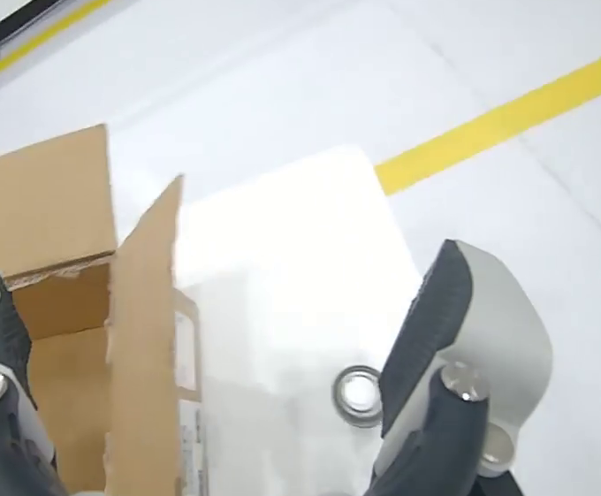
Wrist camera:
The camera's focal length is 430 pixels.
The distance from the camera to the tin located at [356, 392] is 39 centimeters.
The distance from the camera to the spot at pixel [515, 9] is 124 centimeters.
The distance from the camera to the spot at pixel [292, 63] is 136 centimeters.
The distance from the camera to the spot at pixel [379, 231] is 46 centimeters.
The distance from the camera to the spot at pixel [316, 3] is 146 centimeters.
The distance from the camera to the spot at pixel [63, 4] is 190 centimeters.
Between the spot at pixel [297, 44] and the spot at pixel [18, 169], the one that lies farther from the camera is the spot at pixel [297, 44].
